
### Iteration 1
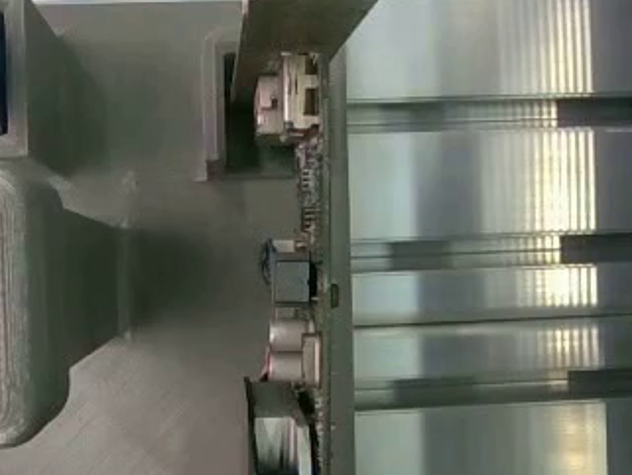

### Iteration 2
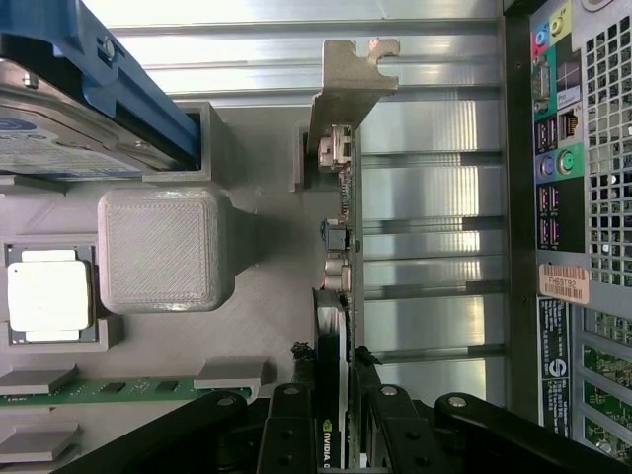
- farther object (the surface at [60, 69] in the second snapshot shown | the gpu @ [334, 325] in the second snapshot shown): gpu @ [334, 325] in the second snapshot shown
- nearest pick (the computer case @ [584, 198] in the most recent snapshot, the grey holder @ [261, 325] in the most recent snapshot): computer case
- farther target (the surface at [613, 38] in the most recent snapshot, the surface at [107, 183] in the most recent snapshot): surface at [107, 183] in the most recent snapshot
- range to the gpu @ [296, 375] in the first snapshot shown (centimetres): 14
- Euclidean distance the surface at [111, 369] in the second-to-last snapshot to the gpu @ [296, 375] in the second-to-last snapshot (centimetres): 9
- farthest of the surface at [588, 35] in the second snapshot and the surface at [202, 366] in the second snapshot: surface at [202, 366] in the second snapshot
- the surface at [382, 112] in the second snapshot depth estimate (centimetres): 23
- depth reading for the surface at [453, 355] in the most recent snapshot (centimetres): 24
